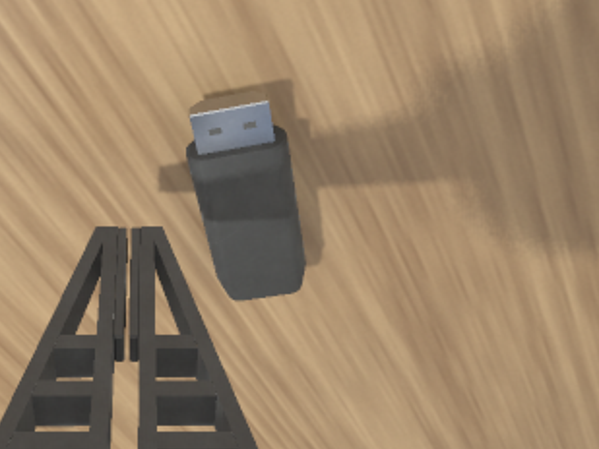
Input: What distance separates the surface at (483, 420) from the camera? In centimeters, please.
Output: ~20.9 cm
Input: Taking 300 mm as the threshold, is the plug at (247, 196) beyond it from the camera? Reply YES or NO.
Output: NO
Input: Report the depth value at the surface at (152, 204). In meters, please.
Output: ~0.141 m
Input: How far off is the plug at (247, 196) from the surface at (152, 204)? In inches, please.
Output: ~0.9 in
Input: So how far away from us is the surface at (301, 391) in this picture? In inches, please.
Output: ~7.5 in
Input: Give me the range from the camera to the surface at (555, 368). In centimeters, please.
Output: ~19.7 cm
